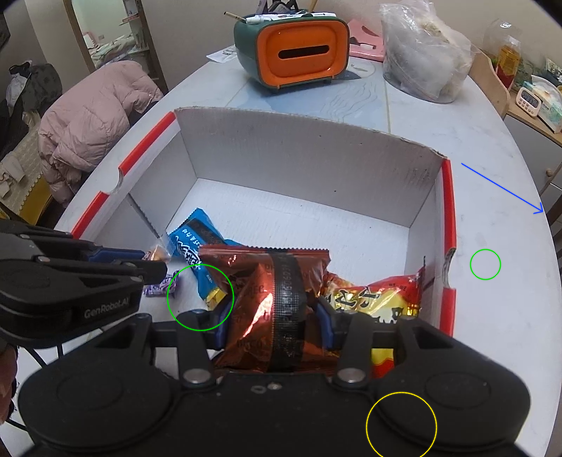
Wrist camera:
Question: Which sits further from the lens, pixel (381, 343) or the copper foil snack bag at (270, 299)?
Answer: copper foil snack bag at (270, 299)

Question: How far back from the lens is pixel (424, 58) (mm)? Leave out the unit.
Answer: 353

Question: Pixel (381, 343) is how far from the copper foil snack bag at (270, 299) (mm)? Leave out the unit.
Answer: 49

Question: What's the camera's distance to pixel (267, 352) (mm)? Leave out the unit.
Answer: 102

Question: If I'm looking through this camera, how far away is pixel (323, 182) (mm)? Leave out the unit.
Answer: 264

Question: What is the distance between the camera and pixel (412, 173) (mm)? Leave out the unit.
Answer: 209

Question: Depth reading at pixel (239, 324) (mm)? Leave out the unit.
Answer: 108

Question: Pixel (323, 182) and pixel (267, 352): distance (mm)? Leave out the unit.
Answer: 200

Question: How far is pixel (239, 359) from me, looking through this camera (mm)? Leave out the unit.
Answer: 103

